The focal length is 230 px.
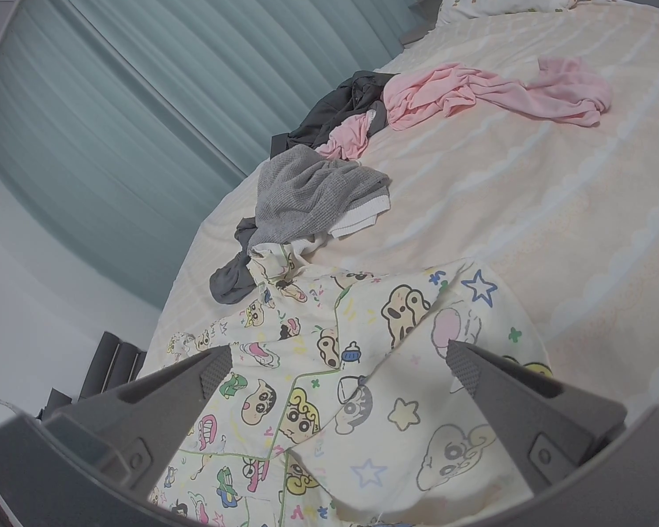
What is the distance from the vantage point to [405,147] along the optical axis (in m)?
0.319

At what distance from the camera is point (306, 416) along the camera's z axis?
0.178 metres

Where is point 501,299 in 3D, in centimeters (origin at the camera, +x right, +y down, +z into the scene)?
(11.0, 2.6, 12.5)

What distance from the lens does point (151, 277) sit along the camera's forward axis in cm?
171.3

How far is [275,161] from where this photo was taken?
340mm

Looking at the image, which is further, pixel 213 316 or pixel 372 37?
pixel 372 37

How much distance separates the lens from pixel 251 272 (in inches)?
14.00

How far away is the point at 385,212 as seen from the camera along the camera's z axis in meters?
0.270

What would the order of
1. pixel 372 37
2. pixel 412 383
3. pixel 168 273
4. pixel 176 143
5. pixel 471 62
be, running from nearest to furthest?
pixel 412 383, pixel 471 62, pixel 372 37, pixel 176 143, pixel 168 273

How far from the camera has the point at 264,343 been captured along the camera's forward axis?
0.250 m

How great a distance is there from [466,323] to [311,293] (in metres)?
0.152

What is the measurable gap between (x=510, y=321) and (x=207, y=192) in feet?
5.339

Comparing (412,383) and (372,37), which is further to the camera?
(372,37)

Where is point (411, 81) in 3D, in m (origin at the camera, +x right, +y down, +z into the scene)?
(0.147, -0.320, 0.314)

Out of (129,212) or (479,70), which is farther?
(129,212)

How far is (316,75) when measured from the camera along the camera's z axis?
3.372 feet

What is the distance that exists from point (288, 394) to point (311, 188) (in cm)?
25.0

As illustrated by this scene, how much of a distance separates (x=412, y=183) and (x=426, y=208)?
2.20 inches

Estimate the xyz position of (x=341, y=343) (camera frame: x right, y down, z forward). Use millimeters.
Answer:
(10, 69, 194)

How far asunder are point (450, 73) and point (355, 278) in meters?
0.367

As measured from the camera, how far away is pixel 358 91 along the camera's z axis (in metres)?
0.393

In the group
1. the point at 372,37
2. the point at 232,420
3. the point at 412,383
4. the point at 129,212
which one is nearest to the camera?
the point at 412,383

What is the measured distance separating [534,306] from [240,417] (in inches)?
11.31
